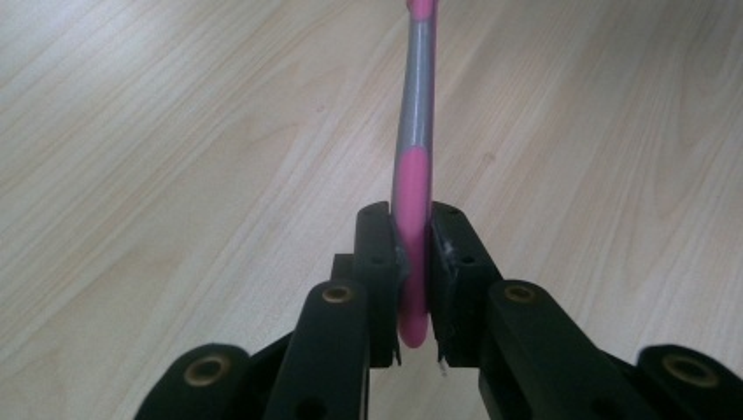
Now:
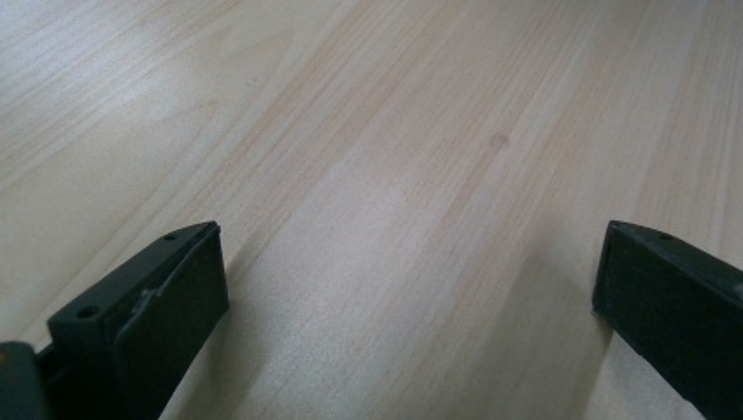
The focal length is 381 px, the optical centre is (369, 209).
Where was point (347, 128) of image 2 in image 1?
[389, 146]
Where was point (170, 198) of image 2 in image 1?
[277, 193]
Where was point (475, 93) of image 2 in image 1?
[475, 122]
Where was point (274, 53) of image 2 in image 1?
[334, 85]
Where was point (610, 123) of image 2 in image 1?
[562, 147]
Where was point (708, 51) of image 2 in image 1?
[635, 94]
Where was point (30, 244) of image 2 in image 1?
[193, 221]
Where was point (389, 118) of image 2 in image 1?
hidden
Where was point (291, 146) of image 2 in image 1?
[353, 158]
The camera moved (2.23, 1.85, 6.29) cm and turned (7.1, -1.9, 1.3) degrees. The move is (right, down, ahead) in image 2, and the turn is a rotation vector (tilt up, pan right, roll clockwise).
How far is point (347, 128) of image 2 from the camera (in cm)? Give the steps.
In image 1: (389, 146)
Lens distortion: small
Without the rotation = (389, 146) rotated by (-7.1, 1.9, -1.3) degrees = (400, 193)
Parallax in y = 193 - 128 = 65 px
Pixels from centre = 193 - 209 = -16 px
Depth = (focal length * move down - pixels from centre * move ahead) / parallax = (381 * 1.85 - (-16) * 6.29) / 65 = (704.85 - (-100.64)) / 65 = 805.49 / 65 = 12.4 cm
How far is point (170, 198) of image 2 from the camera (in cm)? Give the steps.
In image 1: (277, 193)
Lens distortion: small
Without the rotation = (277, 193) rotated by (-7.1, 1.9, -1.3) degrees = (290, 242)
Parallax in x = 290 - 170 = 120 px
Pixels from centre = 290 - 369 = -79 px
Depth = (focal length * move right - pixels from centre * move ahead) / parallax = (381 * 2.23 - (-79) * 6.29) / 120 = (849.63 - (-496.91)) / 120 = 1346.54 / 120 = 11.2 cm
